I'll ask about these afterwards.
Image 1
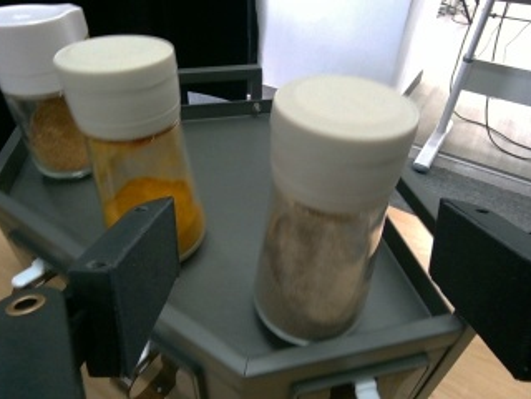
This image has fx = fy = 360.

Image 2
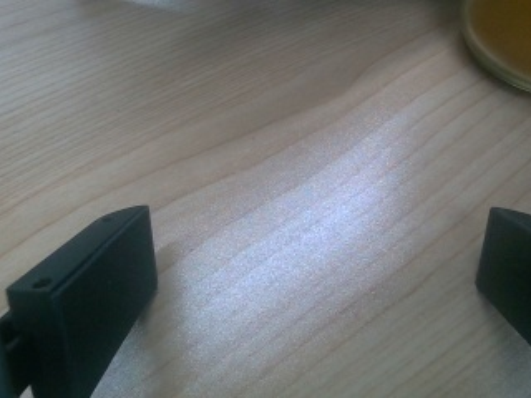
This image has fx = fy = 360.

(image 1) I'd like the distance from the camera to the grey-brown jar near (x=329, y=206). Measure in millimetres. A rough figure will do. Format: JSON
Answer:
{"answer_mm": 140}
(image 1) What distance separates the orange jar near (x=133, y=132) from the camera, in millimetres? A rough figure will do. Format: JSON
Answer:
{"answer_mm": 176}
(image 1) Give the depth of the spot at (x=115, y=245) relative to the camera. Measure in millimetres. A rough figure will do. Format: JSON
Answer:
{"answer_mm": 73}
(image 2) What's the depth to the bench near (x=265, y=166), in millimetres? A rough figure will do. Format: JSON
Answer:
{"answer_mm": 147}
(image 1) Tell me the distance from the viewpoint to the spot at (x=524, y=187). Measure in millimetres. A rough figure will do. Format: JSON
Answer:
{"answer_mm": 1595}
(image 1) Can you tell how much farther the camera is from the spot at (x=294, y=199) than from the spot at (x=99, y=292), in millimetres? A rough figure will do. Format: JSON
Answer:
{"answer_mm": 81}
